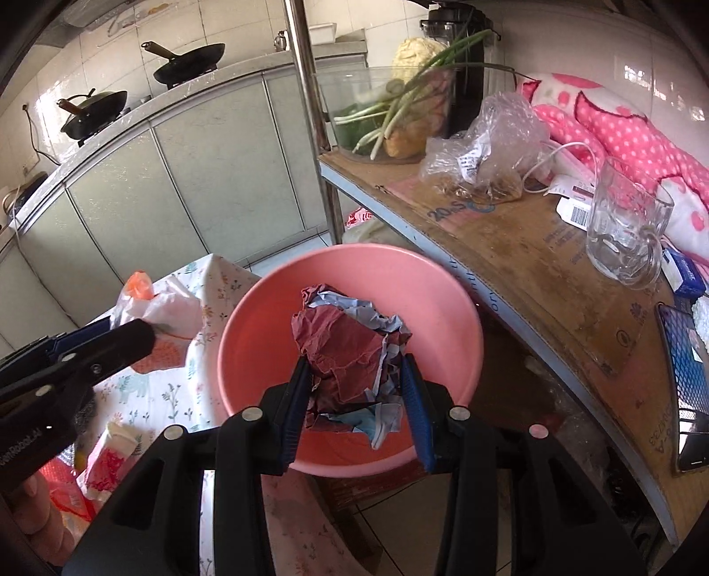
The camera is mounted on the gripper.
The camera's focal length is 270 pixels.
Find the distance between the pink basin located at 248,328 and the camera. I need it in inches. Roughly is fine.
about 10 inches
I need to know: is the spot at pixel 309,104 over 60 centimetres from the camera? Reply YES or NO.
NO
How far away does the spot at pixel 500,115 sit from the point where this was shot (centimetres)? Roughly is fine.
about 18 centimetres
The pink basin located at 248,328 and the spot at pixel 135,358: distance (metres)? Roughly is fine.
about 0.16 metres
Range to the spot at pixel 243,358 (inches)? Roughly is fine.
about 9 inches
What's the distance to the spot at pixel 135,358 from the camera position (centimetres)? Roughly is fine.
about 9 centimetres
